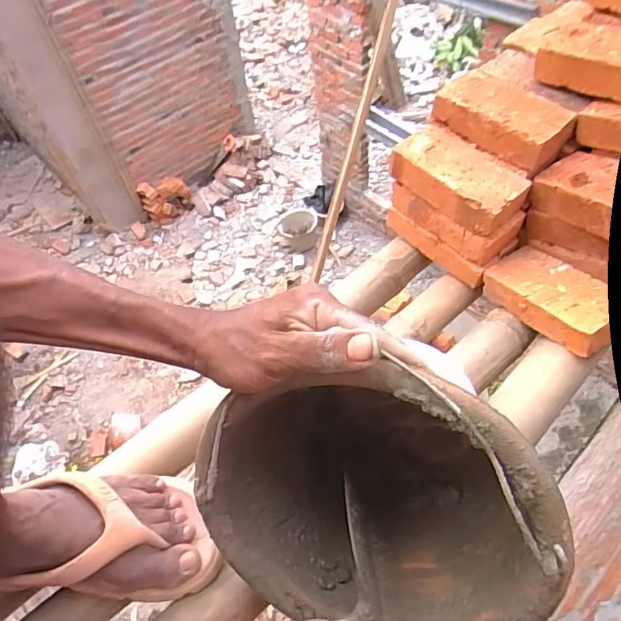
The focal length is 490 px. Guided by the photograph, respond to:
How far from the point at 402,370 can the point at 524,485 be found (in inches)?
3.75

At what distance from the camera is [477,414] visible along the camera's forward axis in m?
0.280

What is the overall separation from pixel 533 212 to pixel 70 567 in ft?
2.059

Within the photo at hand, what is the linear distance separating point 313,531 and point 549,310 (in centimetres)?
35.6

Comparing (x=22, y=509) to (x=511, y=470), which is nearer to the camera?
(x=511, y=470)

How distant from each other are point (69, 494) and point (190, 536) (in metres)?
0.118

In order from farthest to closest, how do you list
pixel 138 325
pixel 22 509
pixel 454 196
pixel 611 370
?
pixel 611 370 > pixel 454 196 > pixel 22 509 > pixel 138 325

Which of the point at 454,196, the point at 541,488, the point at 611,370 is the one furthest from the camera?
the point at 611,370

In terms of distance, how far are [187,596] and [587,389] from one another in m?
2.633

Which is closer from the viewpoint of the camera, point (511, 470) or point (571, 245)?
point (511, 470)

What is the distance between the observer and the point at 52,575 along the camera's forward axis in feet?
1.340

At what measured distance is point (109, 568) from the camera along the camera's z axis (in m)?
0.418

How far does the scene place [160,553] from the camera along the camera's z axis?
441 mm

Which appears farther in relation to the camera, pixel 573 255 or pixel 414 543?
pixel 573 255

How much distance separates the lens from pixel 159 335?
1.038ft

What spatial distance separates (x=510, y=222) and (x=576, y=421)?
2291mm

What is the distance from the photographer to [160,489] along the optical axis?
0.483 m

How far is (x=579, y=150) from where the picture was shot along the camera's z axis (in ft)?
2.032

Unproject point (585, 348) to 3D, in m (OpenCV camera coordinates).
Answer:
(0.301, 0.041, 0.532)

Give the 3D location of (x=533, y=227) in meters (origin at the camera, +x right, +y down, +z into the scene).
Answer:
(0.288, -0.107, 0.628)

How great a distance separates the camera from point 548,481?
0.282 metres

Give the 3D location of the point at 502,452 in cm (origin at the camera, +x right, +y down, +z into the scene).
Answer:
(11.1, 8.2, 28.1)

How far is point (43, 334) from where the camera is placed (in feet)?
1.019
